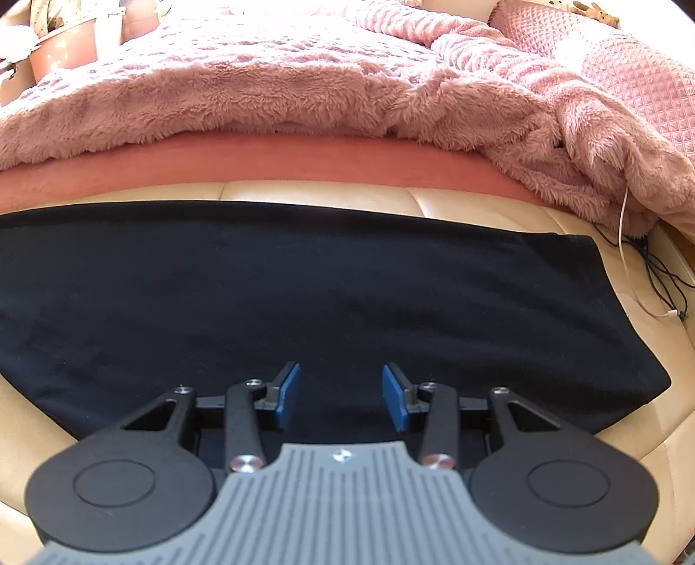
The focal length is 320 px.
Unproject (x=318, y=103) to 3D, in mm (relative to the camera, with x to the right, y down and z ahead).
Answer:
(-32, -215, 326)

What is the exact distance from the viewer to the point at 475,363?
0.609 feet

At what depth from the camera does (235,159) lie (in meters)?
0.32

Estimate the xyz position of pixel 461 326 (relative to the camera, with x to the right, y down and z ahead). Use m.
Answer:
(0.074, 0.021, 0.203)

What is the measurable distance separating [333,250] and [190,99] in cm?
26.3

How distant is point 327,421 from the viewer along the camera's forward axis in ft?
0.53

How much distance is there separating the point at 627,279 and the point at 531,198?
0.17 meters

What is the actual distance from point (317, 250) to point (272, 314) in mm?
65

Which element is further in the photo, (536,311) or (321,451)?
(536,311)

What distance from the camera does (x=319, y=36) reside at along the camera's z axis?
74.1 cm

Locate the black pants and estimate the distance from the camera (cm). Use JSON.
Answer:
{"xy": [304, 281], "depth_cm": 21.6}

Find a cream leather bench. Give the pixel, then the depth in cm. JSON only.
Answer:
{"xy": [322, 191], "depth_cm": 30.3}

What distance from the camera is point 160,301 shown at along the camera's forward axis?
19.6 cm

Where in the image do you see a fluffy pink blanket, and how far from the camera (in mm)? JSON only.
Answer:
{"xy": [260, 87], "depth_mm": 311}

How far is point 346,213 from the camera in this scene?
26.3cm

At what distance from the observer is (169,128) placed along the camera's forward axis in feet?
1.01

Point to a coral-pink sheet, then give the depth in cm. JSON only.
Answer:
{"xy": [277, 156], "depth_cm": 33.1}

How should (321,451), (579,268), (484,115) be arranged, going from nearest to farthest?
1. (321,451)
2. (579,268)
3. (484,115)

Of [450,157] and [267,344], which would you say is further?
[450,157]

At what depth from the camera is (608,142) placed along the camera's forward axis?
25.2 centimetres

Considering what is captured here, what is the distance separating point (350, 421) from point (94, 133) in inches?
17.00
